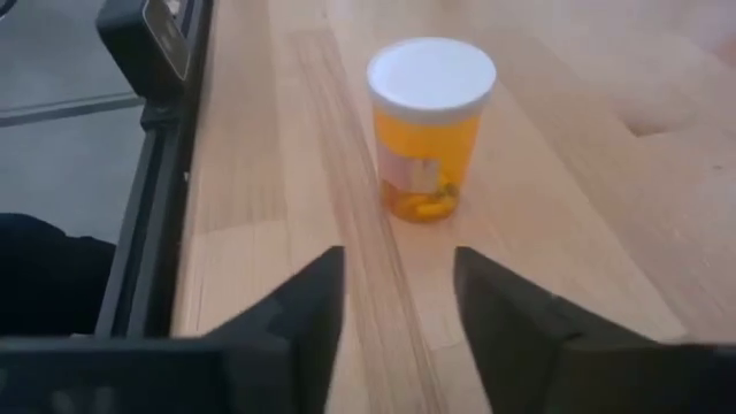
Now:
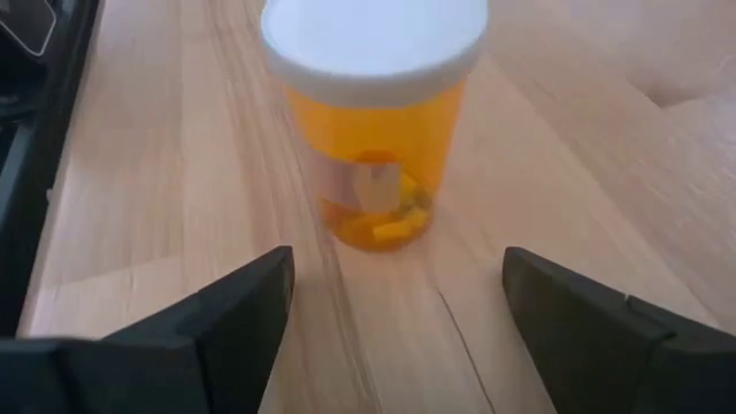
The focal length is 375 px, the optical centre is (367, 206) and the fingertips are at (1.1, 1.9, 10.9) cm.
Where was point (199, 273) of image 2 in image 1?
[298, 232]
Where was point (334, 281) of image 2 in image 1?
[389, 243]
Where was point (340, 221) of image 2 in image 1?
[394, 201]
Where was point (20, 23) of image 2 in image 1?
[175, 58]
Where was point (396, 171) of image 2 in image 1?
[437, 167]
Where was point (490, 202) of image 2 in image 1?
[500, 199]
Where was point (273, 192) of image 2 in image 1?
[346, 181]
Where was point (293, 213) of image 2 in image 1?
[361, 195]
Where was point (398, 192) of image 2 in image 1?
[436, 182]
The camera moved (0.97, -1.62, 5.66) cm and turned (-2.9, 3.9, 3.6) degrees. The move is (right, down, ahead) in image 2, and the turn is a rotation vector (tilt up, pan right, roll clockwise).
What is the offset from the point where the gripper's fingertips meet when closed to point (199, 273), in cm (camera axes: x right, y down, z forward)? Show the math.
In image 1: (298, 232)
Lens distortion: small
Without the rotation = (298, 232) rotated by (2.9, -3.9, -3.6) degrees = (273, 218)
Shift in x = 273 − 199 = 74 px
Pixels from centre = 273 − 367 = -94 px
Depth = (focal length × move right − pixels from centre × move ahead) / shift = (375 × 0.97 − (-94) × 5.66) / 74 = (363.75 − (-532.04)) / 74 = 895.79 / 74 = 12.1 cm
Right of the camera = (x − centre x) × depth / focal length = (199 − 367) × 12.1 / 375 = -5.4 cm
Down from the camera = (y − centre y) × depth / focal length = (273 − 206) × 12.1 / 375 = 2.2 cm
From the fingertips = (right, down, depth) − fingertips = (-5.4, 2.2, 12.1) − (1.1, 1.9, 10.9) = (-6.5, 0.3, 1.2) cm
Between the fingers? no
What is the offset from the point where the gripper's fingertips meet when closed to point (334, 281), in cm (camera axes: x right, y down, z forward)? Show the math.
In image 1: (389, 243)
Lens distortion: small
Without the rotation = (389, 243) rotated by (2.9, -3.9, -3.6) degrees = (365, 223)
Shift in y = 223 − 281 = -58 px
Pixels from centre = 223 − 206 = 17 px
Depth = (focal length × move down − pixels from centre × move ahead) / shift = (375 × (-1.62) − 17 × 5.66) / (-58) = (-607.5 − 96.22) / (-58) = -703.72 / (-58) = 12.1 cm
Right of the camera = (x − centre x) × depth / focal length = (334 − 367) × 12.1 / 375 = -1.1 cm
Down from the camera = (y − centre y) × depth / focal length = (281 − 206) × 12.1 / 375 = 2.4 cm
From the fingertips = (right, down, depth) − fingertips = (-1.1, 2.4, 12.1) − (1.1, 1.9, 10.9) = (-2.2, 0.5, 1.2) cm
Between the fingers? maybe
